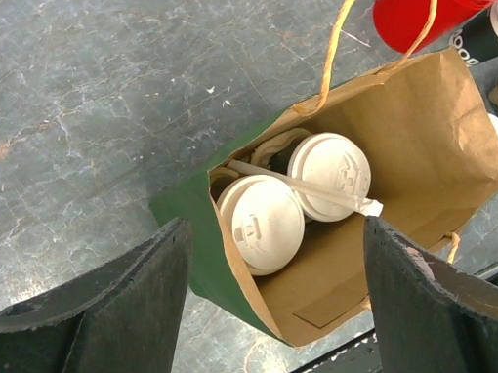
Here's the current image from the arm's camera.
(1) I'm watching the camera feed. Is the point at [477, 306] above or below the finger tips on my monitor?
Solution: below
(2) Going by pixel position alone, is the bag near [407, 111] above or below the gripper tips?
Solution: above
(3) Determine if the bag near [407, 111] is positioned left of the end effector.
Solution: no
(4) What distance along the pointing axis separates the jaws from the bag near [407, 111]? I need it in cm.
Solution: 19.2
